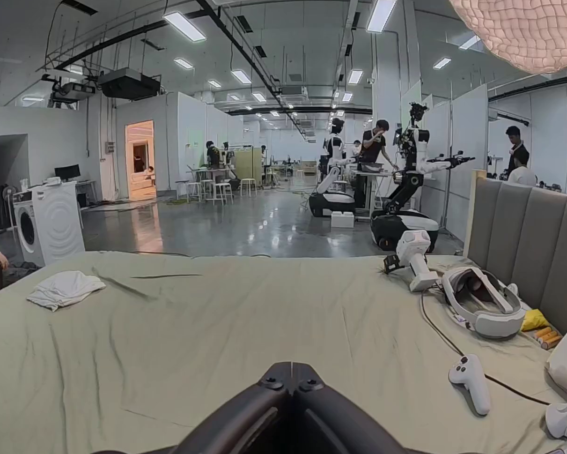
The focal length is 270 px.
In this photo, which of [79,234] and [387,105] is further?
[387,105]

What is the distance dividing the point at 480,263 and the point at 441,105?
3.193 m

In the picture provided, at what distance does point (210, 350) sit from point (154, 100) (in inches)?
310.09

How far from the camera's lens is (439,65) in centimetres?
539.4

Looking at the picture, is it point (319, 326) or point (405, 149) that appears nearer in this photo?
point (319, 326)

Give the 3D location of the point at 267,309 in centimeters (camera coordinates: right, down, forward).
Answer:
(-4.4, 21.4, 66.6)

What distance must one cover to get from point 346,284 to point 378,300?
5.32 inches

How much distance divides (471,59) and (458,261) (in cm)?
776.2

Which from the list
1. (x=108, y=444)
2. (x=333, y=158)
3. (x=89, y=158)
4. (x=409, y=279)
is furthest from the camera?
(x=89, y=158)

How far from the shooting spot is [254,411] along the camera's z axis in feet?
0.233

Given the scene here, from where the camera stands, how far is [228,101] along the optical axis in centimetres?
712.6

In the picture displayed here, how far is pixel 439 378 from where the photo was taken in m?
0.389

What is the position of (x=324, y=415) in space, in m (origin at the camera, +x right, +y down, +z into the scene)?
(0.012, 0.059, 0.069)

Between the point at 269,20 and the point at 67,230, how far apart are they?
253.81 inches

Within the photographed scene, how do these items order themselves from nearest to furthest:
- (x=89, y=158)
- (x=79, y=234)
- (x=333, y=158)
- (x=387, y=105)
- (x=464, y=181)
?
(x=79, y=234) < (x=464, y=181) < (x=333, y=158) < (x=387, y=105) < (x=89, y=158)

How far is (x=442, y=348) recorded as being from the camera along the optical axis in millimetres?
470

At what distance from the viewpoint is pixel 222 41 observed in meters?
5.719

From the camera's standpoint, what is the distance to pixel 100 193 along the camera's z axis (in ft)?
20.492

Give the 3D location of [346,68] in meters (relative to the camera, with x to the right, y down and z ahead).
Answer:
(1.656, -4.379, 6.365)

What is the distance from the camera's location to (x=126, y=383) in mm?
385

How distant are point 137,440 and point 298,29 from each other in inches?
302.39

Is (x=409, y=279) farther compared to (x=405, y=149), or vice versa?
(x=405, y=149)

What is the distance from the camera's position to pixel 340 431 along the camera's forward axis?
6.1 cm
